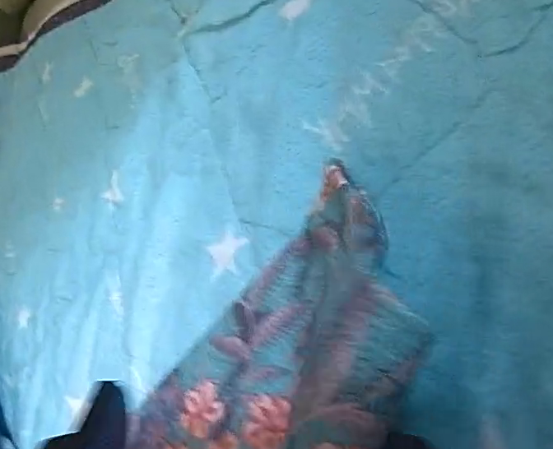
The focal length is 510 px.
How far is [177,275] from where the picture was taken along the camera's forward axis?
201mm

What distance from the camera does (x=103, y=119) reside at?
0.34m

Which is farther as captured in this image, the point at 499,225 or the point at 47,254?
the point at 47,254

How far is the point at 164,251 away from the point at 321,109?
98mm

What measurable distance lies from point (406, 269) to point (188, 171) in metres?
0.12

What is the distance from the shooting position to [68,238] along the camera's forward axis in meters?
0.32

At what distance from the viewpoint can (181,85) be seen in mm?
254

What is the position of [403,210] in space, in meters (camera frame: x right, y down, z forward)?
(0.031, -0.004, 0.123)

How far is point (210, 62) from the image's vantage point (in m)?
0.23

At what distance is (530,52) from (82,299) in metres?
0.27

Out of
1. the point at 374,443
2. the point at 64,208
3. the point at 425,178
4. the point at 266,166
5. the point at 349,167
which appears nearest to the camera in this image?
the point at 374,443

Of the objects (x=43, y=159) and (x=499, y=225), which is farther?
(x=43, y=159)

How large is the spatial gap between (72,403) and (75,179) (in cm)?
16.1

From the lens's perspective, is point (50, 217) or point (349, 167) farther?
point (50, 217)

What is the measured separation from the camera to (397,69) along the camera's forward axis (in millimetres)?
133

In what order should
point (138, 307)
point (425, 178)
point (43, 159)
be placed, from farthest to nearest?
point (43, 159) > point (138, 307) > point (425, 178)

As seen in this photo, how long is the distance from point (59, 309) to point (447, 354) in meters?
0.27

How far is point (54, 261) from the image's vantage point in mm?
333

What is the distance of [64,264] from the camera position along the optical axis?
317 mm

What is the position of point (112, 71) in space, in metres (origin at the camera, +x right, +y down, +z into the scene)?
(-0.120, -0.116, 0.354)

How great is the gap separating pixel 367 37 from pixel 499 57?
0.05 meters

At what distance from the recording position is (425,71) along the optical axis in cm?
12.5

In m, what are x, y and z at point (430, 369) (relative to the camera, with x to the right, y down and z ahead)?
(0.035, 0.032, 0.107)
